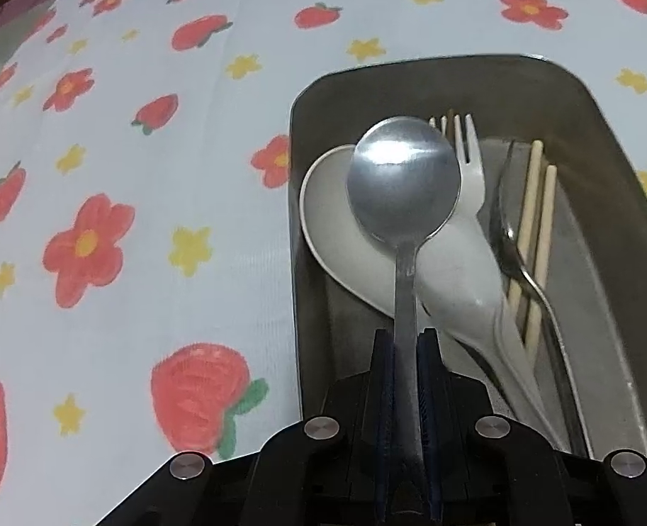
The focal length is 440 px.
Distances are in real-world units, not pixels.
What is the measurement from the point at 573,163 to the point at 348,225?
0.108 m

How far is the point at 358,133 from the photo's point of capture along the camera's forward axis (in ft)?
0.629

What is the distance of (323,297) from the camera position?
0.564 feet

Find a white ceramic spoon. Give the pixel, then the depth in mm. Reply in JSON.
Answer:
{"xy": [329, 206], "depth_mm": 157}

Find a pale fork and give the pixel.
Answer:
[468,157]

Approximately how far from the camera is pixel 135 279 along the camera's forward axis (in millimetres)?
206

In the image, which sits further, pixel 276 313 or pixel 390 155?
pixel 276 313

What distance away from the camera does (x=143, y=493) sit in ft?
0.217

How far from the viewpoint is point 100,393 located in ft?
0.594

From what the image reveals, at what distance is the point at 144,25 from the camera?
339mm

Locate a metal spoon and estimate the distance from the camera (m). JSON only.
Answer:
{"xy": [404, 178], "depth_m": 0.147}

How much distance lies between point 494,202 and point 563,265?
4.3 centimetres

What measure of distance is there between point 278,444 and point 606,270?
0.150 metres

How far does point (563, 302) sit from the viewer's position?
160 mm

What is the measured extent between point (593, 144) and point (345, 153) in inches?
4.02

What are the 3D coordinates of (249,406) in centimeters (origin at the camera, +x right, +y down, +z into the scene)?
(-3.1, 5.7, 16.7)

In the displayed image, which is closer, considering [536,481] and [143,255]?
[536,481]

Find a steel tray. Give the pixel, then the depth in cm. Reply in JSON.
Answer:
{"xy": [617, 225], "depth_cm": 14.0}

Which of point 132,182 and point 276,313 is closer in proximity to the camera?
point 276,313

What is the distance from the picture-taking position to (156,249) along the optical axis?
0.212m

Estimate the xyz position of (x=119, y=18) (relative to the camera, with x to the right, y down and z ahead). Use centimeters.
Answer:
(-22.3, -23.9, 36.2)

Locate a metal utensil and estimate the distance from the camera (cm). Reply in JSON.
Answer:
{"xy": [509, 253], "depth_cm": 16.7}
